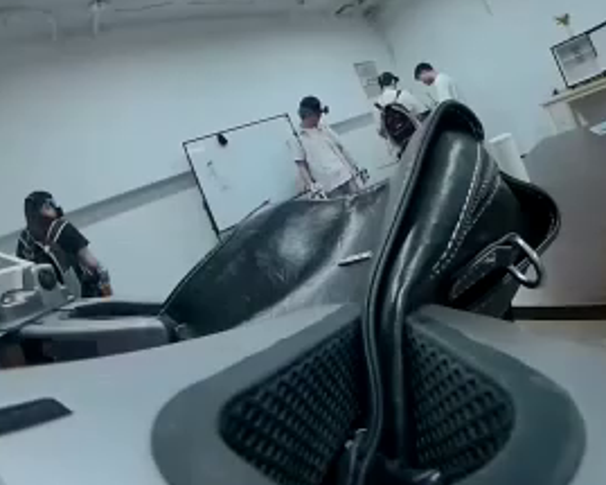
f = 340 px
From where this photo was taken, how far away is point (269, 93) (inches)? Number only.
148.7
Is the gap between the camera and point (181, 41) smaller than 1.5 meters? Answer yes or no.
no
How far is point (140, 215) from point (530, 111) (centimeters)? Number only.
466.8
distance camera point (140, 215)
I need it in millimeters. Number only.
3141
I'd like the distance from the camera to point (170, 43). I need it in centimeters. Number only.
322.4
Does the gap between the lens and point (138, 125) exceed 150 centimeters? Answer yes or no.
yes
